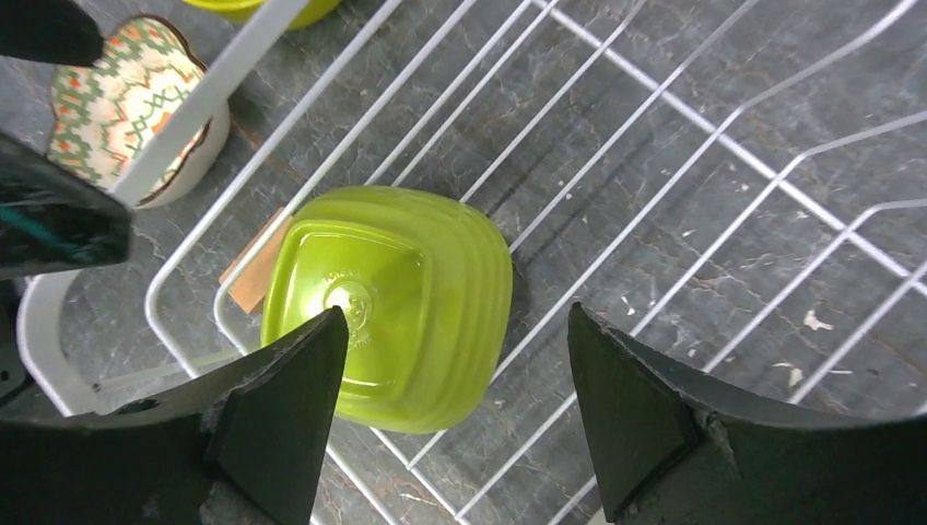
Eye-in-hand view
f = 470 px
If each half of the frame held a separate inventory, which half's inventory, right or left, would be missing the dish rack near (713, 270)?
left
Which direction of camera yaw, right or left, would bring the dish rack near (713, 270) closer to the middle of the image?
right
